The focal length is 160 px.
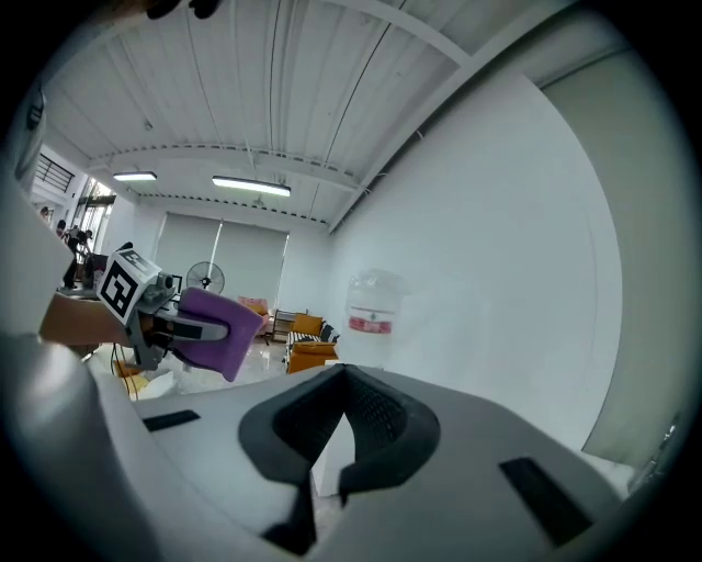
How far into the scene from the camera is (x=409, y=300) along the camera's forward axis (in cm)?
109.5

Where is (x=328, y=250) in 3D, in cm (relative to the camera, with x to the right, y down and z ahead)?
(-46.3, -75.4, 385.3)

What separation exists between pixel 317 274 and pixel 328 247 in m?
0.71

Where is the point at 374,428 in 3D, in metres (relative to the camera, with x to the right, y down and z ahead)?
(0.014, 0.079, 0.071)

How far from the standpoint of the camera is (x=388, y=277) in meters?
0.68

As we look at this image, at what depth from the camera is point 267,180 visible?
2327mm

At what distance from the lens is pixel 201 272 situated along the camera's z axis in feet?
8.77

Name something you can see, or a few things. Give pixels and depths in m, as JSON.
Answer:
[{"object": "cloth", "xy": [237, 343], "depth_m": 0.208}, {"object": "bottle", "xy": [373, 313], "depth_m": 0.693}]

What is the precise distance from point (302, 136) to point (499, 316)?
2343 mm

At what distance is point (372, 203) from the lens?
80.13 inches

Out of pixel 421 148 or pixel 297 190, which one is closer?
pixel 421 148

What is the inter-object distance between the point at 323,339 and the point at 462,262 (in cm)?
248.7

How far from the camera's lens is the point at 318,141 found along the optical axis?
5.089 feet

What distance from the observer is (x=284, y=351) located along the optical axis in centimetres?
283.8

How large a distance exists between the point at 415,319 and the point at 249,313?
99.9 centimetres

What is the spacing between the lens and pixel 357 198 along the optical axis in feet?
7.71
